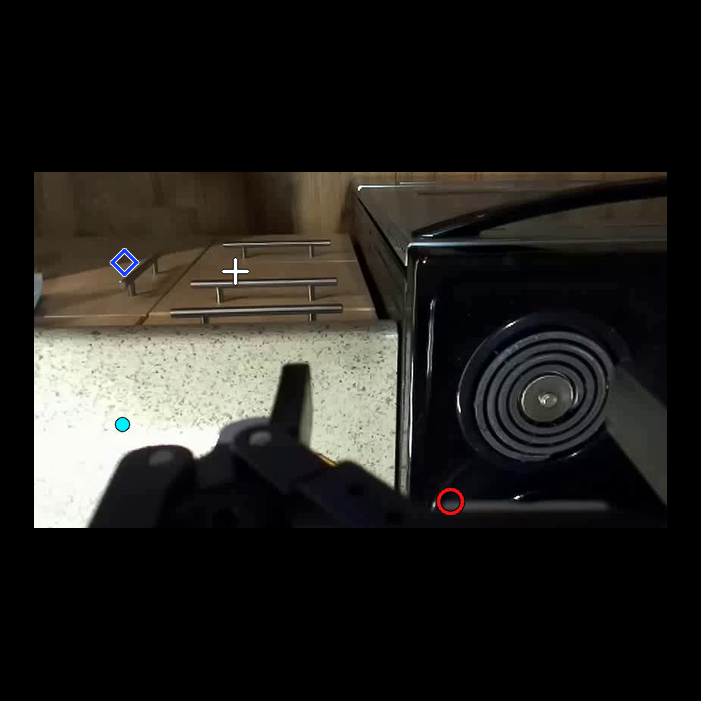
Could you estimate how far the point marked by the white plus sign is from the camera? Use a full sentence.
The depth of the point marked by the white plus sign is 94.7 cm.
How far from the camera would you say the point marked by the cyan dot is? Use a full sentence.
The depth of the point marked by the cyan dot is 61.5 cm.
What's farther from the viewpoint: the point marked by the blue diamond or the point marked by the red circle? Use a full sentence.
Ranking the point marked by the blue diamond and the point marked by the red circle by depth, the farther comes out as the point marked by the blue diamond.
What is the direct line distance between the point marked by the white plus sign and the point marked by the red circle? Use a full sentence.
The point marked by the white plus sign and the point marked by the red circle sit about 54.1 cm from each other.
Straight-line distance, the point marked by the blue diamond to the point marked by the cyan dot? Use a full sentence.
A straight line from the point marked by the blue diamond to the point marked by the cyan dot would be 50.8 cm long.
